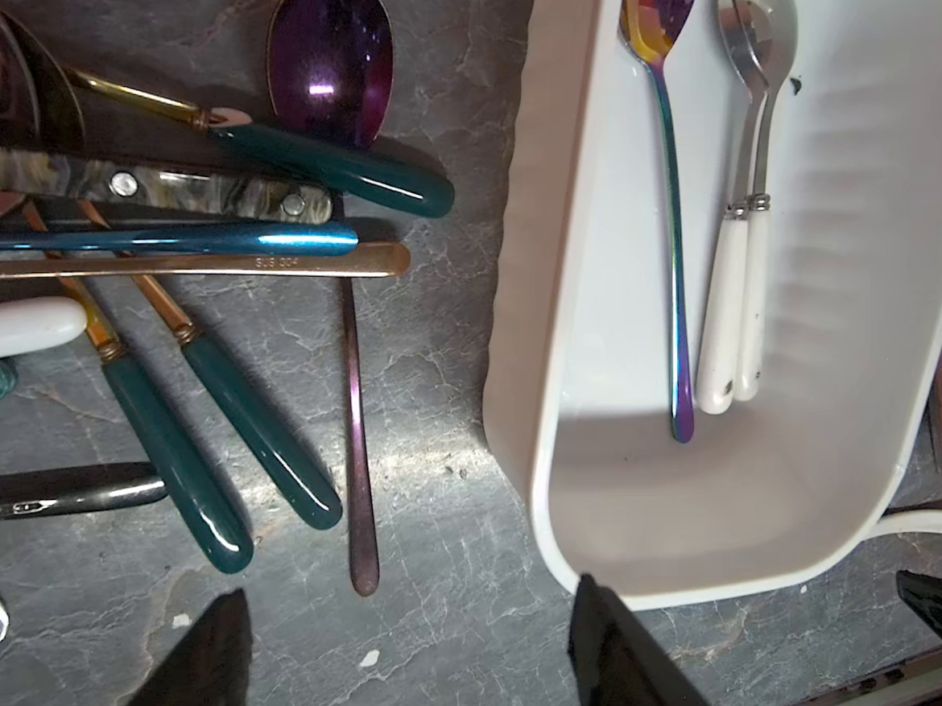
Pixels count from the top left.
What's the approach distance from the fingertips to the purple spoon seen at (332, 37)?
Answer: 108 millimeters
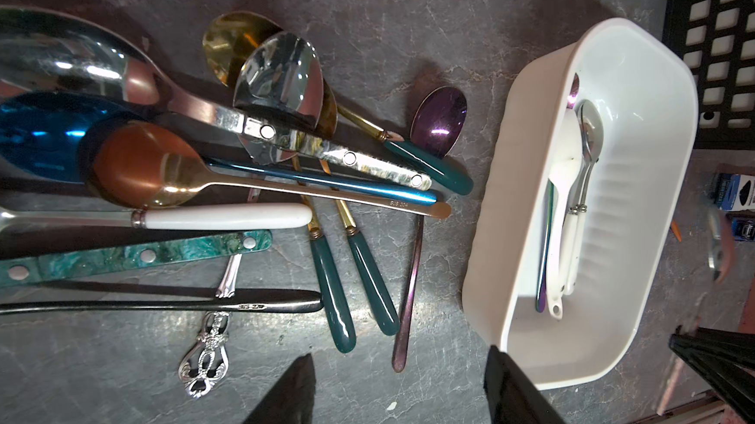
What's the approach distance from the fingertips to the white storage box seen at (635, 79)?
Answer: 200 millimeters
